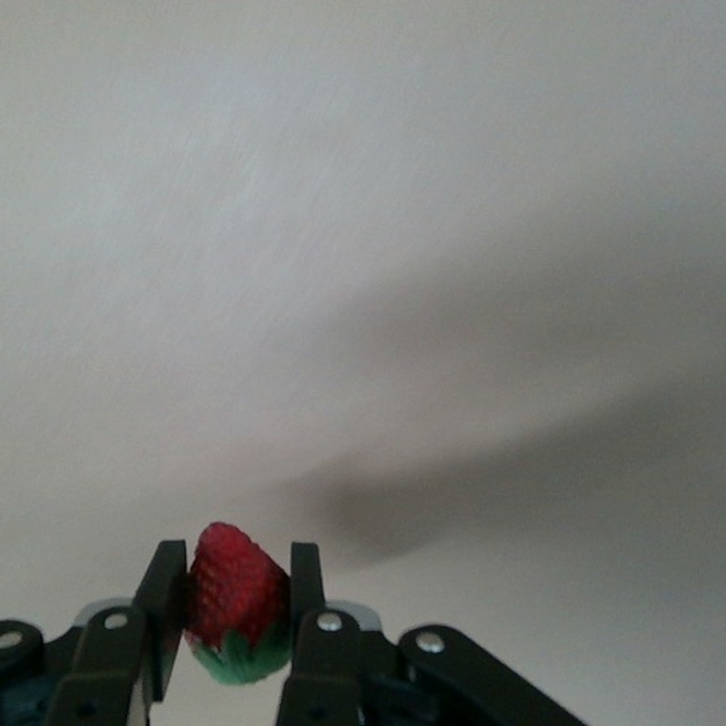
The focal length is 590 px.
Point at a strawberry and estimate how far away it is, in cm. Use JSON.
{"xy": [236, 634], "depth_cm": 13.6}
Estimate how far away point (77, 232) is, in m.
0.22
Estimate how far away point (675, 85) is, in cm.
17.2
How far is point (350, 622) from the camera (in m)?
0.12
